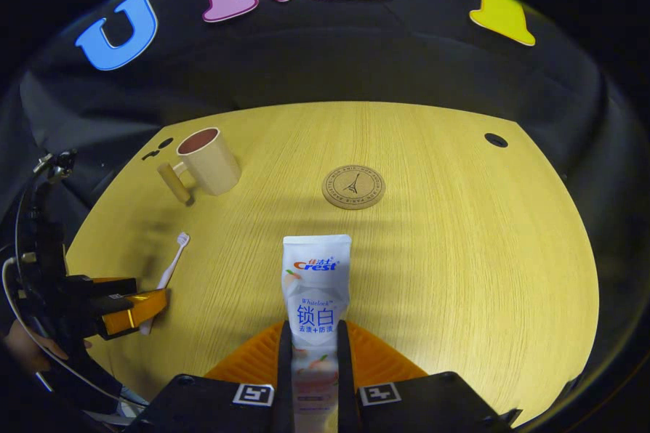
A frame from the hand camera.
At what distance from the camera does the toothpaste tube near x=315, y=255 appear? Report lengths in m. 0.134 m
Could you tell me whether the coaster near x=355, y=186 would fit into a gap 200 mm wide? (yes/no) yes
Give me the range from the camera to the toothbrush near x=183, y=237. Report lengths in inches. 12.3 in
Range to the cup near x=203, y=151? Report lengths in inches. 11.5 in
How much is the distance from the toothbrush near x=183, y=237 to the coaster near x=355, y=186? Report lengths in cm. 27.2 cm
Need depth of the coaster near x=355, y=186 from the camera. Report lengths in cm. 33.9 cm
